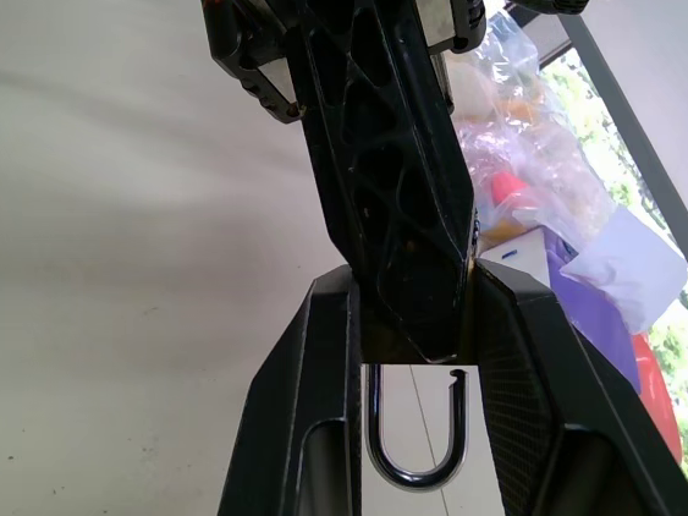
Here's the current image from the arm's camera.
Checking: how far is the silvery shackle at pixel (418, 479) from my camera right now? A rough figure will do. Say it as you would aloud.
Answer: Ten centimetres.
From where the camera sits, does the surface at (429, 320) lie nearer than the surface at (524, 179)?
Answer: Yep.
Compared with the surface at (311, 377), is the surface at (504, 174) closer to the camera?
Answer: Nope.
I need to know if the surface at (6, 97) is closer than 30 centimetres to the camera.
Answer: Yep.
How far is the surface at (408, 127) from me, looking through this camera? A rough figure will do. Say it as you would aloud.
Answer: Nine centimetres.
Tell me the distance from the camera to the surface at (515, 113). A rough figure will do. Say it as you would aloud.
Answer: Forty-four centimetres.
